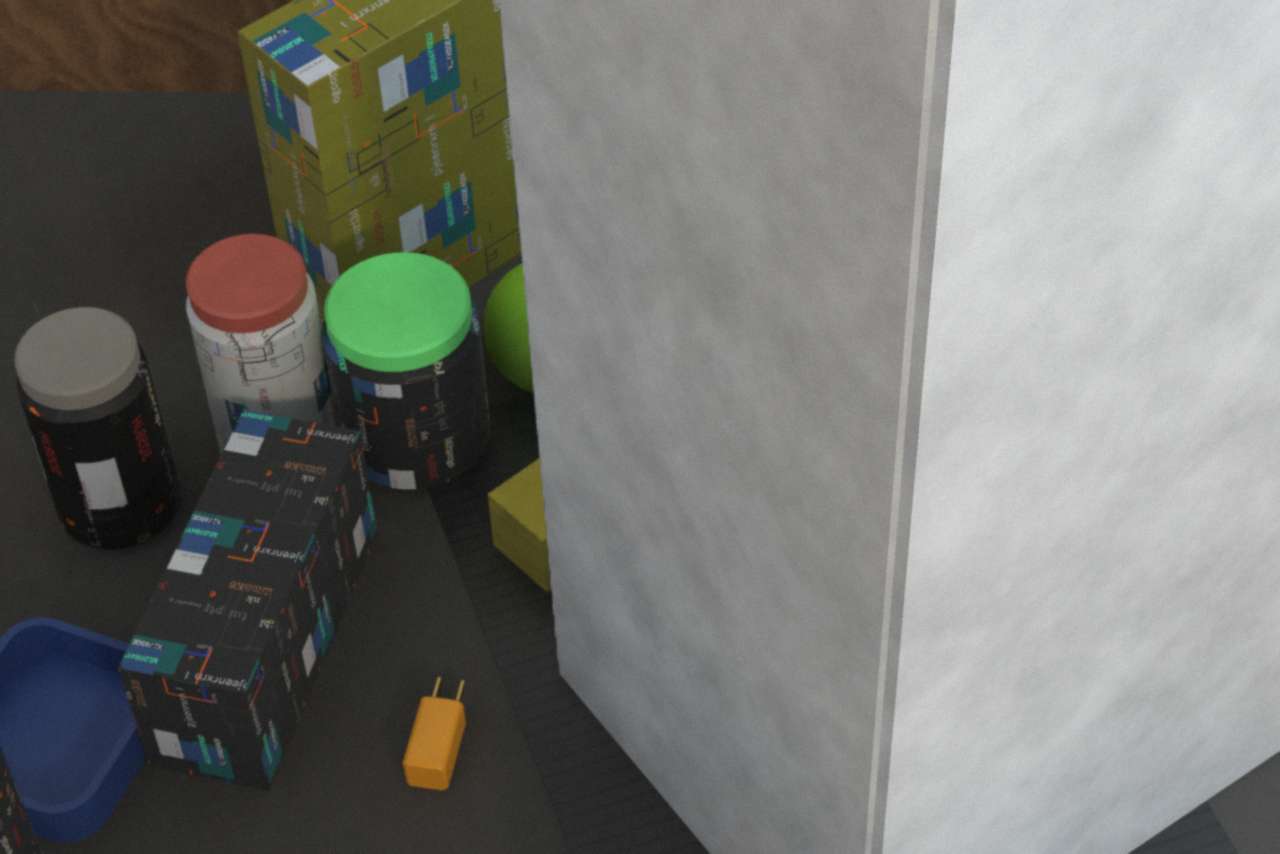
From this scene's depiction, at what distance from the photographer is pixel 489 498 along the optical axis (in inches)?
53.01

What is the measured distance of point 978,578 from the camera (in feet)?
3.117

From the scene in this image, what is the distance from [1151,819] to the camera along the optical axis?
1227mm

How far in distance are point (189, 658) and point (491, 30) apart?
1.314 feet

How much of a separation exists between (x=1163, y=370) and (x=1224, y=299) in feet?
0.113

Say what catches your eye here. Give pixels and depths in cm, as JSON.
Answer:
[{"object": "box", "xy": [385, 132], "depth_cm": 137.9}]

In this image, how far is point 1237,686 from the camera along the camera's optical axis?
46.58 inches

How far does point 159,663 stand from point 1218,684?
0.513 meters

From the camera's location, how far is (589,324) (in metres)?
1.055

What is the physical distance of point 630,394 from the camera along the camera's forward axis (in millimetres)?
1052

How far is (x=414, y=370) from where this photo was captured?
1334 millimetres

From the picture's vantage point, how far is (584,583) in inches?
47.93

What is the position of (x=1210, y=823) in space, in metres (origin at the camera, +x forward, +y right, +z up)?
(1.248, 0.287, -0.200)

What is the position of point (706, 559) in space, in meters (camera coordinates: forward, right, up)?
(1.066, 0.029, -0.057)

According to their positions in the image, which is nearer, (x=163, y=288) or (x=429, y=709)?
(x=429, y=709)

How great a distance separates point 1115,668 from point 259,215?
69.7cm

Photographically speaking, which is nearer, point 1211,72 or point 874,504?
point 1211,72

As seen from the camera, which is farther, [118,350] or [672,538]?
[118,350]
